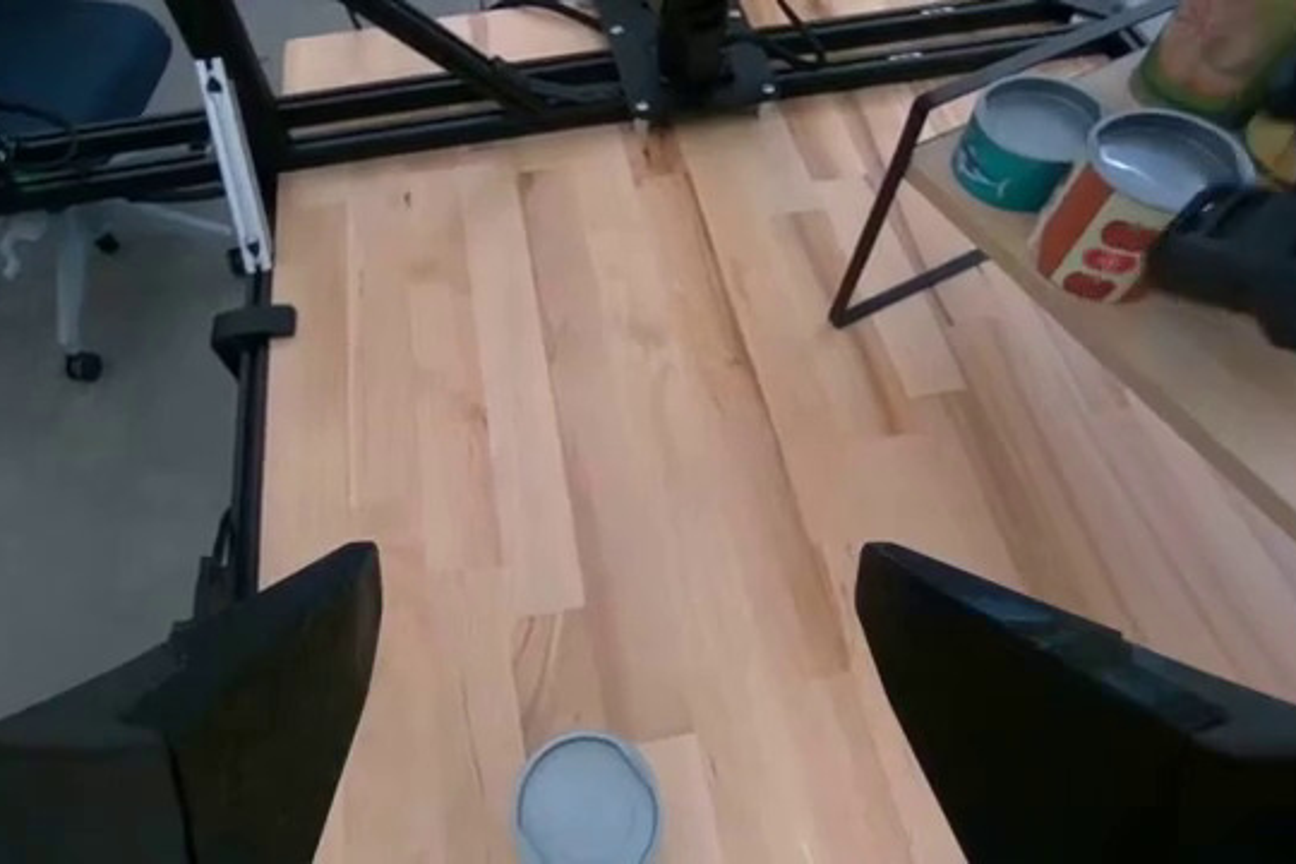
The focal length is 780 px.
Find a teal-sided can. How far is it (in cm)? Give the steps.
Position in the image: (1035, 118)
Opposite edges: (995, 204), (1052, 80)
Span in pixels = sqrt((1052 - 995)^2 + (204 - 80)^2) = 136 px
True span ≈ 6.9 cm
Depth = focal length * true span / span in pixels = 780 * 6.9 / 136 = 39.6 cm
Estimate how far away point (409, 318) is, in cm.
56.8
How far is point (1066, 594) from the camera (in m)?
0.443
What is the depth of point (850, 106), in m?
0.660
